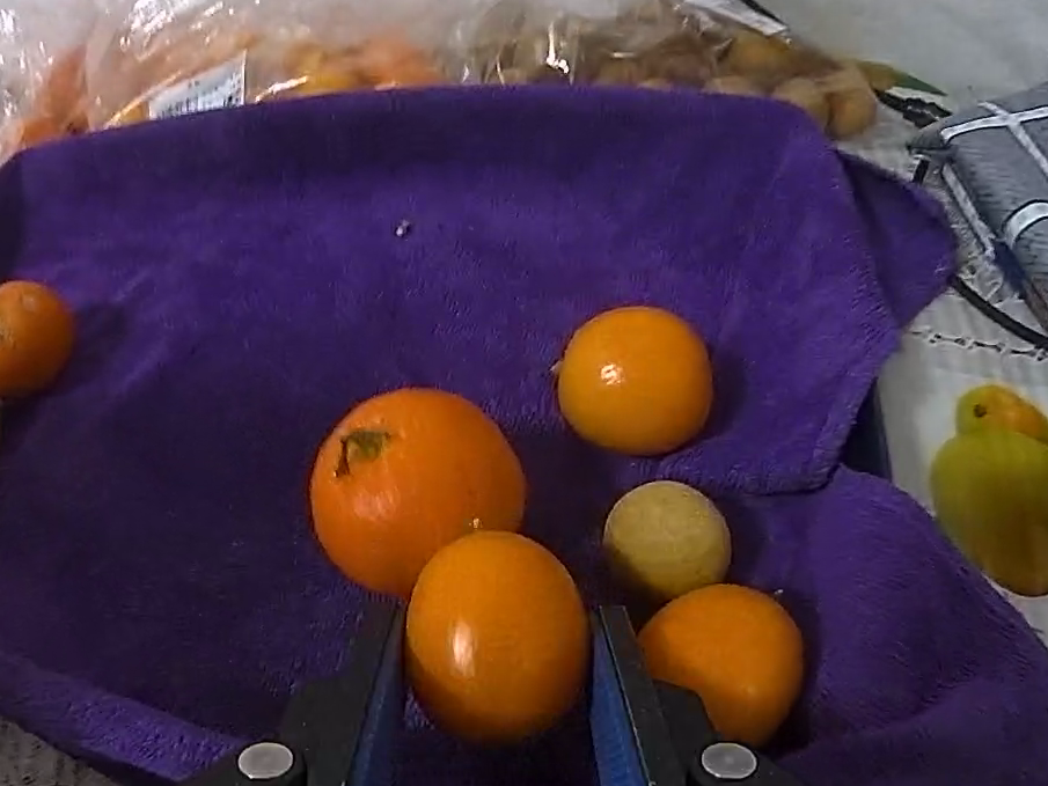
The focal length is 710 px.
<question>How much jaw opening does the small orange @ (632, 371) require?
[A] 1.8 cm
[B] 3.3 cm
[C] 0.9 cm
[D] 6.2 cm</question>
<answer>B</answer>
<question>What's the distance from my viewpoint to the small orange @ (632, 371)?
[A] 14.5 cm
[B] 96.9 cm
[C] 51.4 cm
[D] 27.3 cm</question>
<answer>A</answer>
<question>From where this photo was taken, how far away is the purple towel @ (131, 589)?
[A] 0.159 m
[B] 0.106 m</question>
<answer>A</answer>
